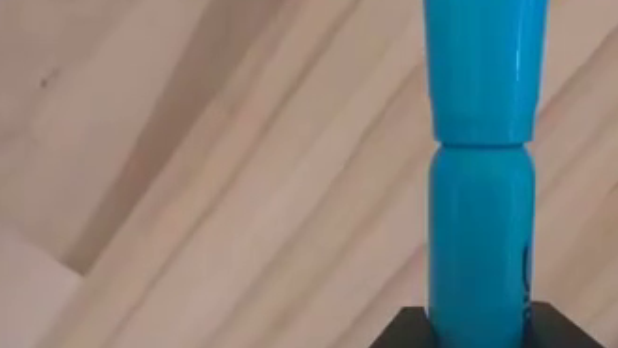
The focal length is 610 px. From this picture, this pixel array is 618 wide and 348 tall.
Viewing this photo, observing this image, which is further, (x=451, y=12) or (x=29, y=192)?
(x=29, y=192)

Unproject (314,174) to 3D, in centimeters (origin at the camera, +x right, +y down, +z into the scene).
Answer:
(0.4, 0.0, 28.7)

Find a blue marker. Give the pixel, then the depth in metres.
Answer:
[481,168], 0.085 metres

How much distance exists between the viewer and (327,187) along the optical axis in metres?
0.289

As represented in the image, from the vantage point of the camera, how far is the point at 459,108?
86mm

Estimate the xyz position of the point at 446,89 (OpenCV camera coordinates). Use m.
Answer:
(0.020, -0.012, 0.086)

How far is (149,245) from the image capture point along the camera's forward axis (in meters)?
0.301

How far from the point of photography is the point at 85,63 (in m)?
0.282

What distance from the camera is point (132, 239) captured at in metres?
0.301

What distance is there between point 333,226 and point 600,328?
152 mm

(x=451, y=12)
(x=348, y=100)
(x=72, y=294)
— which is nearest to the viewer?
(x=451, y=12)

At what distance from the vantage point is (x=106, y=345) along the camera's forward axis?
31.5cm

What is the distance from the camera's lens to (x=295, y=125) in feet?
0.927

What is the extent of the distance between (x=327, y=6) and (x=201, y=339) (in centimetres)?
17.2

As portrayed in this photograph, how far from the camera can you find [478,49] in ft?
0.276

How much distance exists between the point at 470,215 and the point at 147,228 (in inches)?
9.28

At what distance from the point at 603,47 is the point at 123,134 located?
220 mm

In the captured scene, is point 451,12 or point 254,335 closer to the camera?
point 451,12
